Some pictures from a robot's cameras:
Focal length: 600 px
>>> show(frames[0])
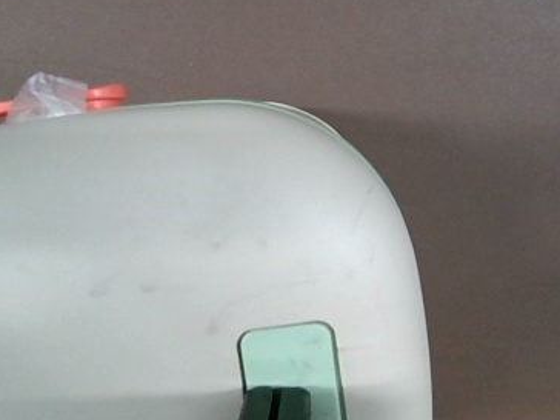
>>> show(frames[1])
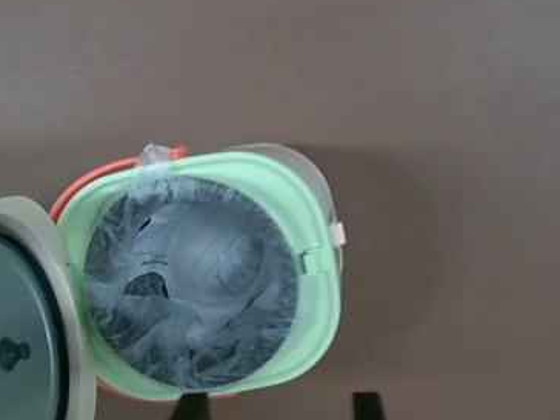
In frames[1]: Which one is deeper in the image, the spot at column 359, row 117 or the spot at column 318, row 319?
spot at column 359, row 117
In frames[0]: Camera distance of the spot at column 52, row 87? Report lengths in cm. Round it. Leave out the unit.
17
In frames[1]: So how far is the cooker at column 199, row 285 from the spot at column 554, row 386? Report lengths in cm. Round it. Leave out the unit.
37
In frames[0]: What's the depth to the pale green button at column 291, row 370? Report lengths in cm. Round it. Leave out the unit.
16
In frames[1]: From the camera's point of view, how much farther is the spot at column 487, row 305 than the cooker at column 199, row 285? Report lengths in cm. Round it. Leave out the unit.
16
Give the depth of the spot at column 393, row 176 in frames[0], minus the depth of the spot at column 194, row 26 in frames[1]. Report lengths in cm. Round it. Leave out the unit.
-21
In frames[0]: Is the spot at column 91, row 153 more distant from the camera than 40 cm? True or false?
false
